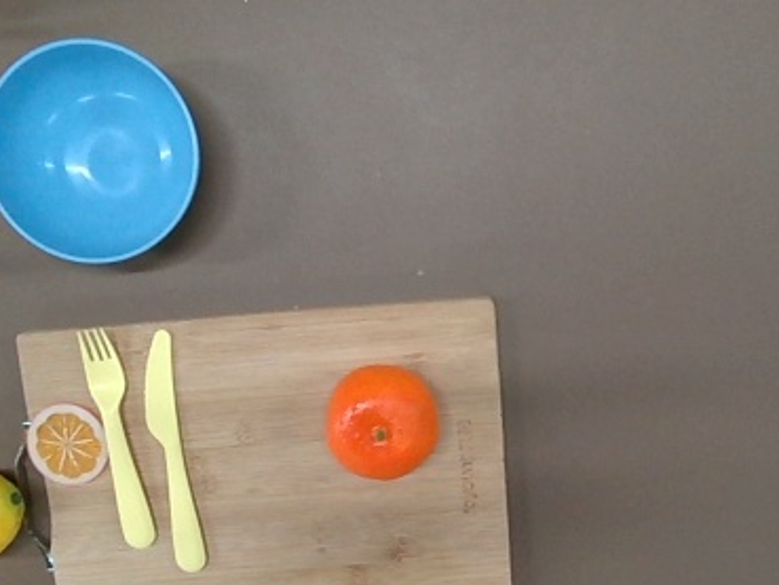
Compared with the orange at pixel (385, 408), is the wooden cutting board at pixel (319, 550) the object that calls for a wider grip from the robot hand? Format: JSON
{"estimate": "yes"}

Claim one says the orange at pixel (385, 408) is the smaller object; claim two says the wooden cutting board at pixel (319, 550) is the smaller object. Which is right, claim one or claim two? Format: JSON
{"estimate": "claim one"}

